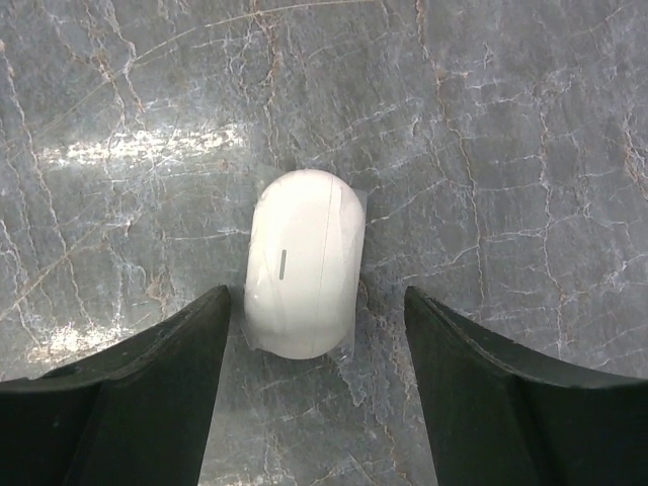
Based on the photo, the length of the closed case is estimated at 0.066 meters.
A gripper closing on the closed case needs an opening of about 0.039 meters.
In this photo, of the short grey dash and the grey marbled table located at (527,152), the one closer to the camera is the short grey dash.
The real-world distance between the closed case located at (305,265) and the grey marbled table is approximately 0.105 meters.
